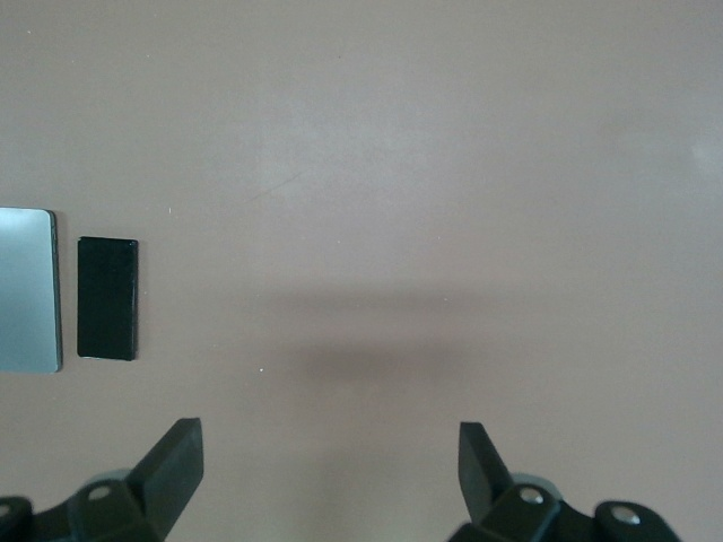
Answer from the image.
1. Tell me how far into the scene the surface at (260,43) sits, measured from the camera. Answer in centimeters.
approximately 52.2cm
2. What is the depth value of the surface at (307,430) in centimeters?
approximately 58.8cm
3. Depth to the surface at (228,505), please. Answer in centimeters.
approximately 60.2cm
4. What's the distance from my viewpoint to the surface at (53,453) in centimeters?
approximately 58.9cm
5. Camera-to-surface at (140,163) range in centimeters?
approximately 54.0cm
